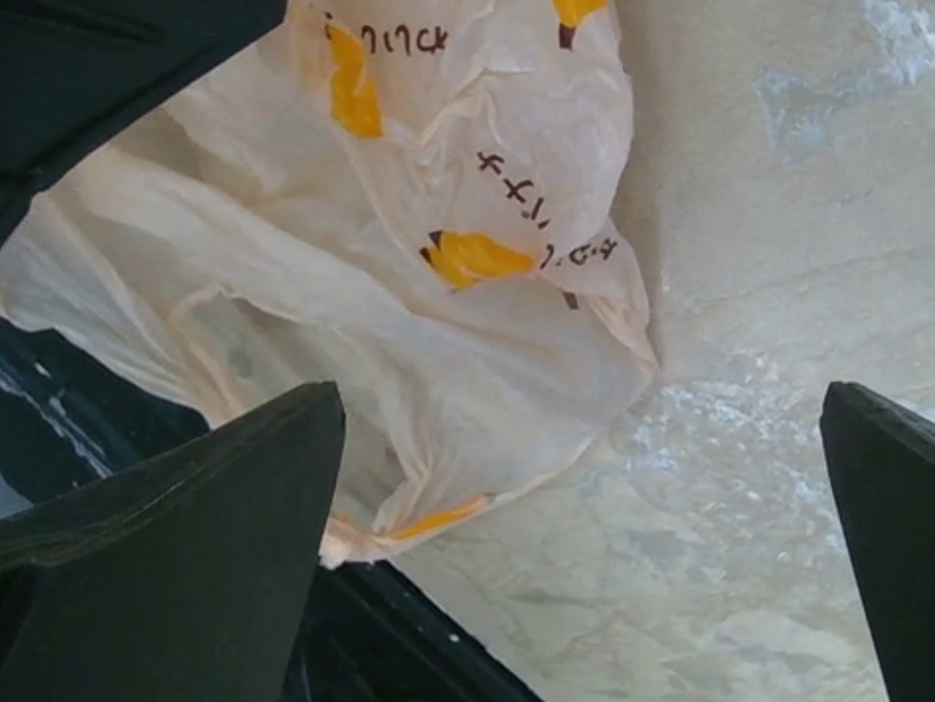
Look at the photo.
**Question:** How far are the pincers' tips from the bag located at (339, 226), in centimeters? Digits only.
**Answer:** 16.0

